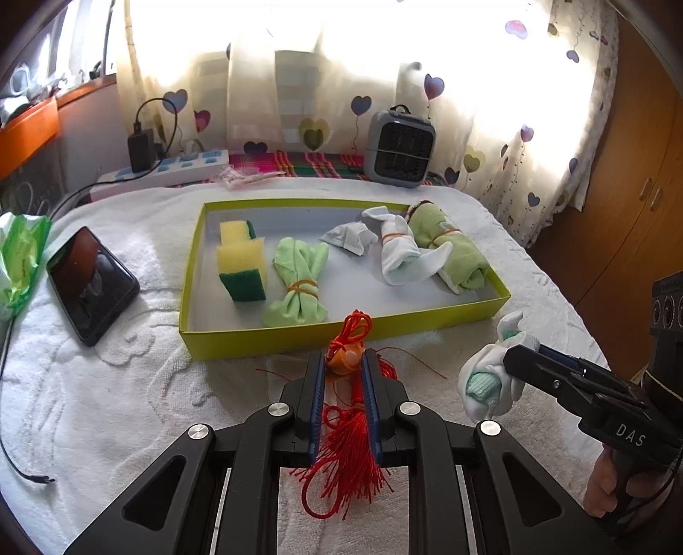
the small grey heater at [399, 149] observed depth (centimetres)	38.3
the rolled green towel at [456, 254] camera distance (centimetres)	23.2
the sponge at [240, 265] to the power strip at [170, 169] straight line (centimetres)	30.3
